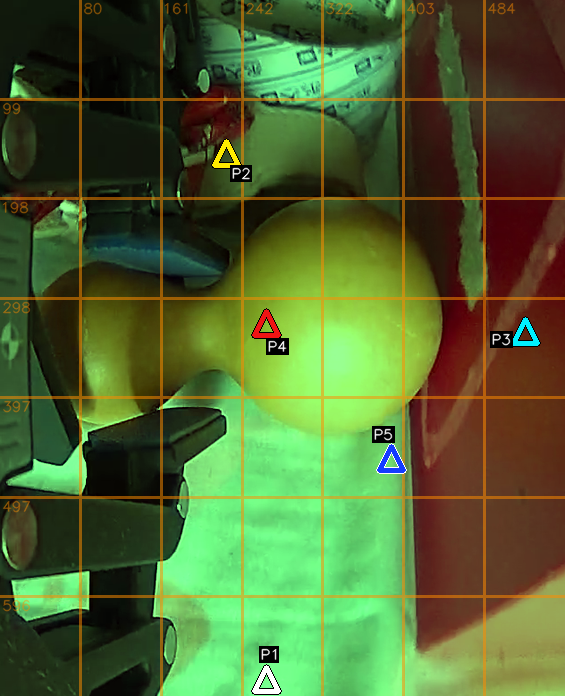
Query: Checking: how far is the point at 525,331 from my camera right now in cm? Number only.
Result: 11.4
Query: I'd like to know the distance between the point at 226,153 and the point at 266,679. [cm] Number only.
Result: 14.3
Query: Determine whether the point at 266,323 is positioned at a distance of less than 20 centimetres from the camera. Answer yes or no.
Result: yes
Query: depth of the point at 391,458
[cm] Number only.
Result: 17.5
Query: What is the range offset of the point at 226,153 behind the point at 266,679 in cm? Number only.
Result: 5.1
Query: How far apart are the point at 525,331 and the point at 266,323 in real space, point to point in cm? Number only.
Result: 4.8
